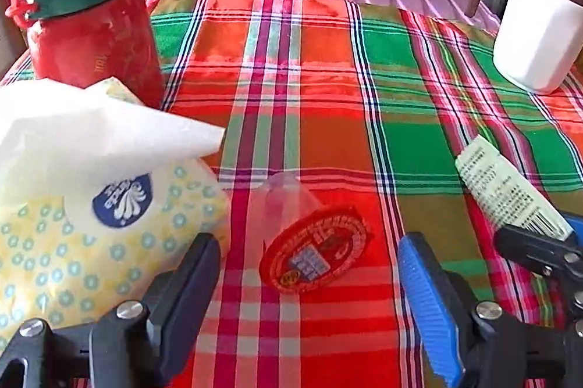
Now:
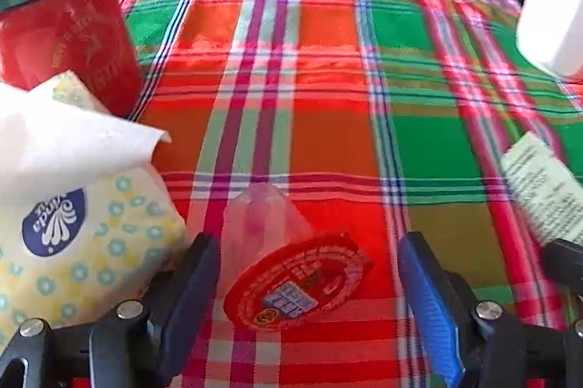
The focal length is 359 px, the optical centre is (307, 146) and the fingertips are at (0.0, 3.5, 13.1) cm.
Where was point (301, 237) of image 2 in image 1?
[320, 208]
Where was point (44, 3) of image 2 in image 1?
[86, 14]
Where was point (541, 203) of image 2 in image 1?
[491, 194]
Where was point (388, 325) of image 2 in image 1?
[386, 288]
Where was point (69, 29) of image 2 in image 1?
[112, 39]
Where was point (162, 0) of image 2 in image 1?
[176, 15]
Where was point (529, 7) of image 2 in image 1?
[504, 29]
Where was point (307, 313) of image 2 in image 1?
[321, 276]
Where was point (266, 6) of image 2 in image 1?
[271, 25]
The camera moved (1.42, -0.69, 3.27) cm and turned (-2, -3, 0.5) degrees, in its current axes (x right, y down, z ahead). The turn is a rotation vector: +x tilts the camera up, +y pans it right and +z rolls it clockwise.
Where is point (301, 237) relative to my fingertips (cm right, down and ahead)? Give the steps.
In image 1: (320, 208)
Lens distortion: small
Without the rotation = (320, 208) rotated by (2, 3, -0.5) degrees = (339, 195)
Shift in y = 195 - 237 = -42 px
Pixels from centre = 195 - 146 = 49 px
Depth = (focal length * move down - pixels from centre * move ahead) / shift = (359 * (-0.69) - 49 * 3.27) / (-42) = (-247.71 - 160.23) / (-42) = -407.94 / (-42) = 9.7 cm
Right of the camera = (x - centre x) * depth / focal length = (301 - 307) * 9.7 / 359 = -0.2 cm
Down from the camera = (y - centre y) * depth / focal length = (237 - 146) * 9.7 / 359 = 2.5 cm
From the fingertips = (right, down, depth) - fingertips = (-0.2, 2.5, 9.7) - (0.0, 3.5, 13.1) = (-0.2, -1.0, -3.4) cm
Is that point where the fingertips would close? maybe
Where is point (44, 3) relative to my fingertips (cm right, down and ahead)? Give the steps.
In image 1: (86, 14)
Lens distortion: too large to triangulate
Estimated depth: about 12.0 cm
Right of the camera: about -11.9 cm
Down from the camera: about -6.4 cm
From the fingertips = (right, down, depth) - fingertips = (-11.9, -6.4, 12.0) - (0.0, 3.5, 13.1) = (-11.9, -9.9, -1.1) cm
Is that point where the fingertips would close? no
